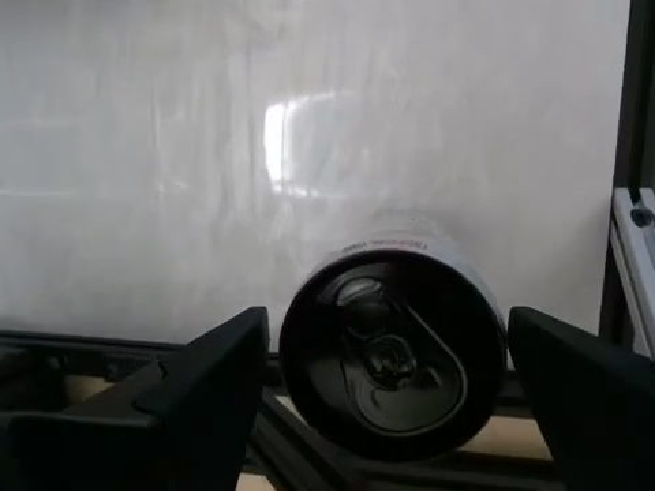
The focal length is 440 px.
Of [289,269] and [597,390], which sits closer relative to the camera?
[597,390]

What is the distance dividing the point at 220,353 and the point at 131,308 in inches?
9.54

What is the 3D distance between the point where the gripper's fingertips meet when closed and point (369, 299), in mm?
9

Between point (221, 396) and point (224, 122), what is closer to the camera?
point (221, 396)

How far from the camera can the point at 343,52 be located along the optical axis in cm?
26.3

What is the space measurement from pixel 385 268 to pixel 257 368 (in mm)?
38

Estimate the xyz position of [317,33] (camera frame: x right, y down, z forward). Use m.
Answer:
(-0.006, -0.126, 0.263)

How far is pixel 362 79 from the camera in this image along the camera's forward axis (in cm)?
26.4

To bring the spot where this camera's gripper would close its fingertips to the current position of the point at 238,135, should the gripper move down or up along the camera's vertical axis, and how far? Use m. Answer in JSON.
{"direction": "up", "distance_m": 0.087}

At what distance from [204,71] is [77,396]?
222 mm

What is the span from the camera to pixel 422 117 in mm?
263

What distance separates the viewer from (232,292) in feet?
0.938

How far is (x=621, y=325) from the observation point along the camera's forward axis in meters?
0.234

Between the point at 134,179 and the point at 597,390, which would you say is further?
the point at 134,179

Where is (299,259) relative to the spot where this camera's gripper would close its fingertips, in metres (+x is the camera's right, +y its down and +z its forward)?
(-0.033, -0.011, 0.170)

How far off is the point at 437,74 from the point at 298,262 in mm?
141

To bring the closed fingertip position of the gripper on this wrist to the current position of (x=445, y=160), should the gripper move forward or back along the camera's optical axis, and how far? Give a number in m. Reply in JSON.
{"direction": "forward", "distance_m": 0.156}

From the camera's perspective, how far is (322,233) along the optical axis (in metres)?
0.276

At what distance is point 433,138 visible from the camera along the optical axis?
0.264 metres

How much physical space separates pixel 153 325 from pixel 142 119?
5.17 inches

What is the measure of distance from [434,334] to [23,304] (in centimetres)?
30.0

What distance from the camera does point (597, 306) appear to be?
0.857 feet

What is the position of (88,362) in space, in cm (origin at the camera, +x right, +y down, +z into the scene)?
(-15.2, 7.4, 28.5)

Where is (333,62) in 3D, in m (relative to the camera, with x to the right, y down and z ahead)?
(0.004, -0.109, 0.264)

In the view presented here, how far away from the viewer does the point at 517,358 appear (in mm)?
98
